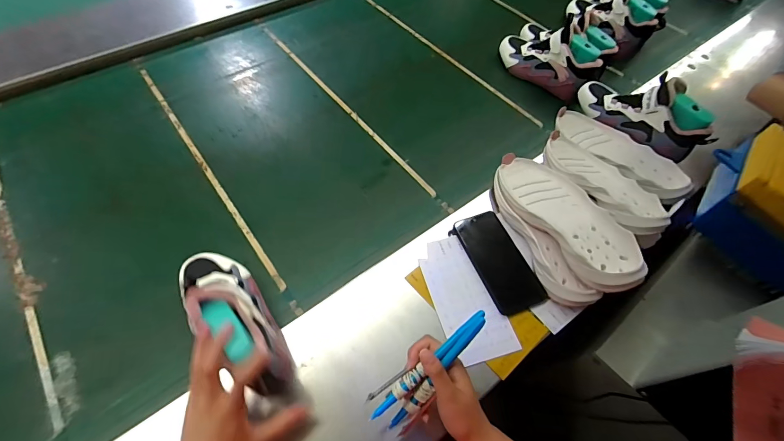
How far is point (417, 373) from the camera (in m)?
0.391
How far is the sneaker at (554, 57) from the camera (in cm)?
81.8
